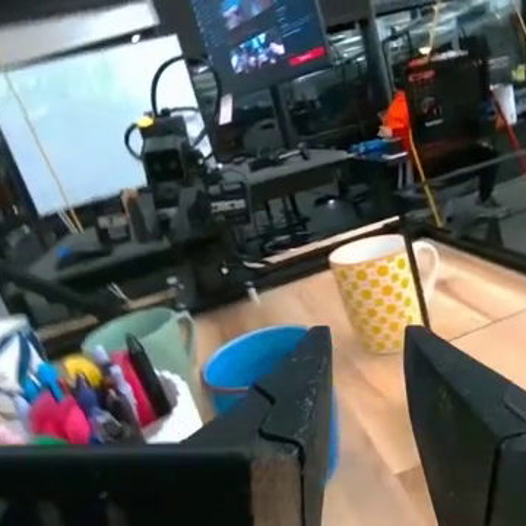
Prompt: how far away is the pale yellow checked mug at column 368, row 262 from the camera in this shot
a: 83.4 cm b: 155.8 cm c: 291.0 cm d: 44.7 cm
Response: d

